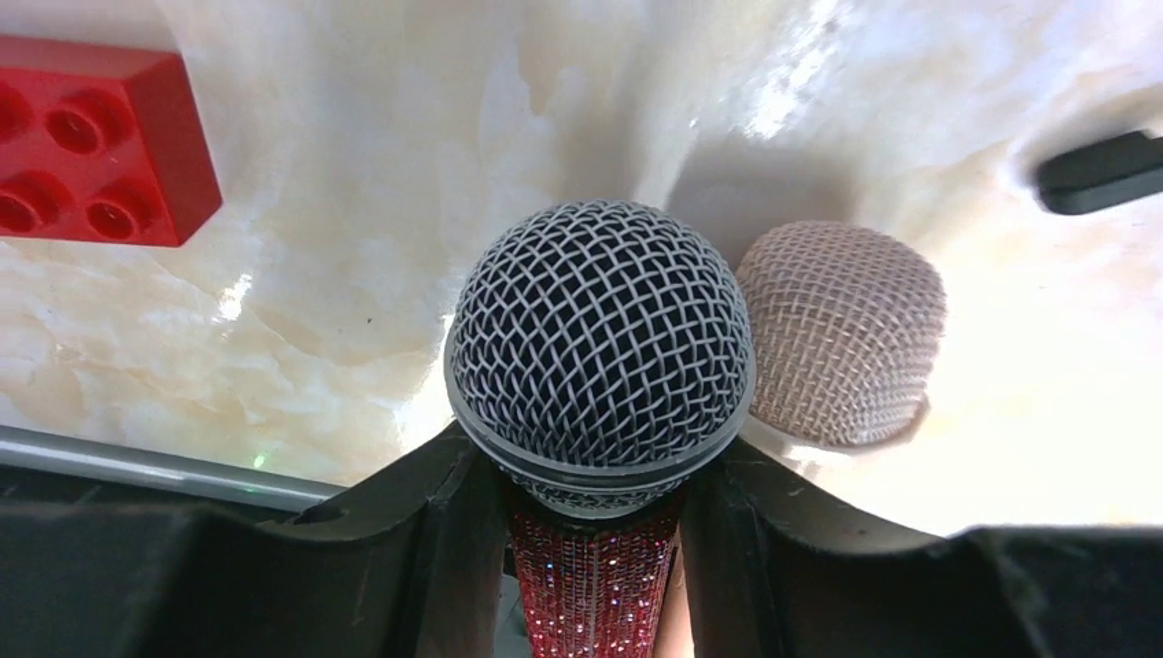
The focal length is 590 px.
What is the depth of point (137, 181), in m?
0.10
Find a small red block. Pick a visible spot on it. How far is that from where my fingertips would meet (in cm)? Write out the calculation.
Where the fingertips would meet: pixel (591, 406), depth ~ 14.9 cm
Small red block: pixel (107, 170), depth ~ 10.3 cm
Ahead = object depth - fingertip depth = 10.3 - 14.9 = -4.6 cm
Right of the fingertips ~ -8.5 cm
Down from the fingertips ~ -4.7 cm
Distance = sqrt(ahead**2 + right**2 + down**2) = sqrt((-4.6)**2 + (-8.5)**2 + (-4.7)**2) = 10.7 cm
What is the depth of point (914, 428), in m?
0.12
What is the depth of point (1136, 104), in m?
0.12
